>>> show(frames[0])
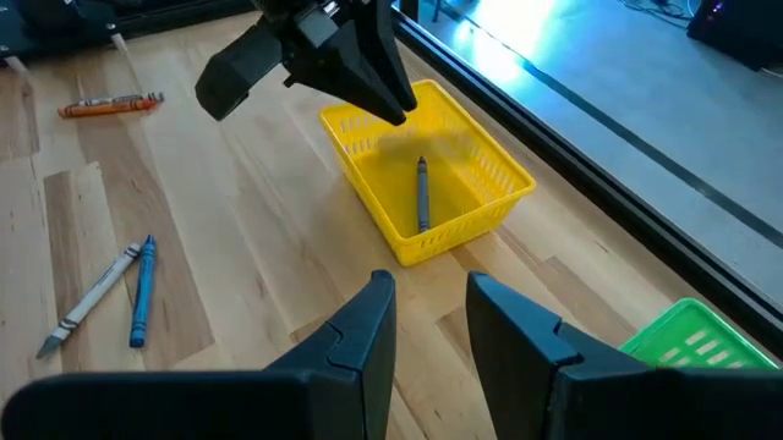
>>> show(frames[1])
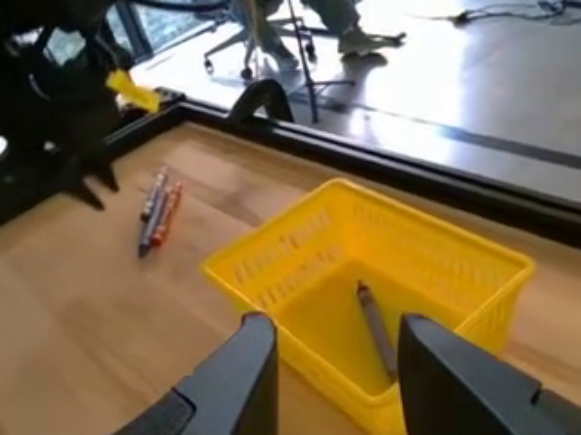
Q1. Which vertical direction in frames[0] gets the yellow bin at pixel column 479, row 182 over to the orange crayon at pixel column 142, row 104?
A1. Up.

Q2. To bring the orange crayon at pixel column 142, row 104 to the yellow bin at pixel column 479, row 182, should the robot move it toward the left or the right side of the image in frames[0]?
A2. Right.

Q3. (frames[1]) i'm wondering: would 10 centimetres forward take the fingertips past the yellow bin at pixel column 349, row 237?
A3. No.

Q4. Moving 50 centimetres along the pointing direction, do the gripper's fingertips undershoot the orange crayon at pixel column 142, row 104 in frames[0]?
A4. No.

